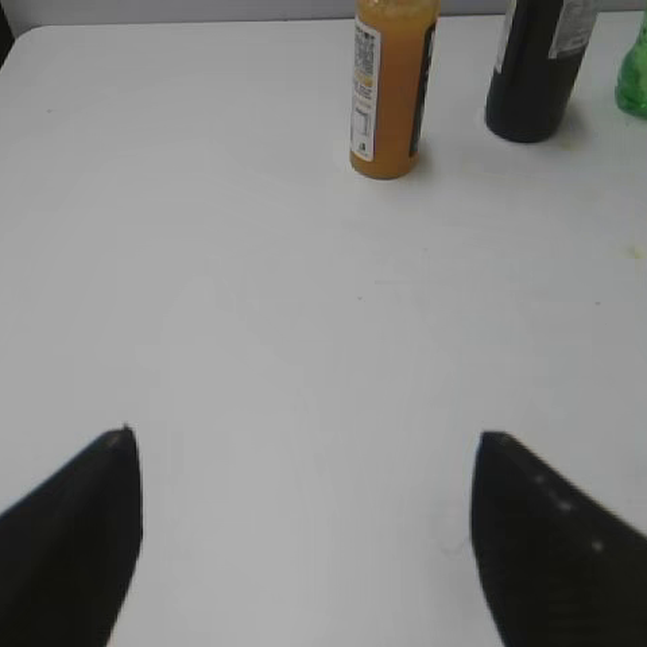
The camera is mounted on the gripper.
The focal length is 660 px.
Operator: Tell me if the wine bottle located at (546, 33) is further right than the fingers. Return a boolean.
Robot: true
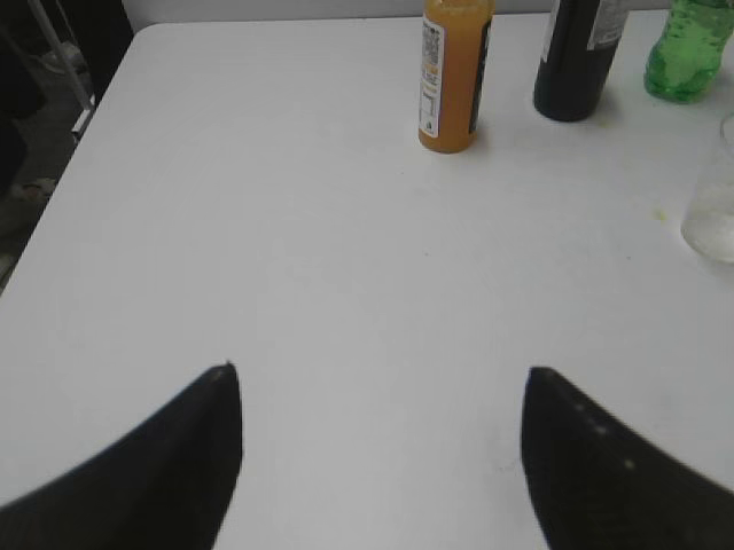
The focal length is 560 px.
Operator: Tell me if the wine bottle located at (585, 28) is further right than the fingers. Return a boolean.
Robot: true
